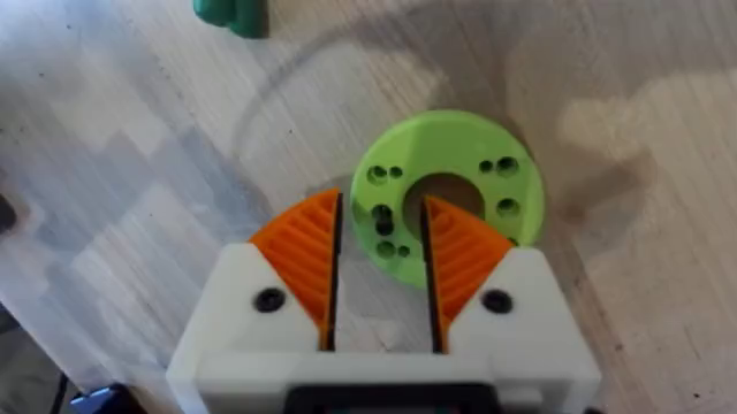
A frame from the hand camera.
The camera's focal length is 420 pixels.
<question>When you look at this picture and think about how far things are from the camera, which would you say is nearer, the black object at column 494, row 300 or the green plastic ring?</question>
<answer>The black object is closest.</answer>
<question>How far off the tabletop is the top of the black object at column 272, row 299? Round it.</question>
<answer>It reaches 13 cm.</answer>
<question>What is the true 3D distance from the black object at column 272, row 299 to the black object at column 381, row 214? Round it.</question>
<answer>~10 cm</answer>
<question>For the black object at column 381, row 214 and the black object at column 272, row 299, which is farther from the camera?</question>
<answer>The black object at column 381, row 214 is the more distant one.</answer>
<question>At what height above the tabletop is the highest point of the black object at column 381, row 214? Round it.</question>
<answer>It reaches 3 cm.</answer>
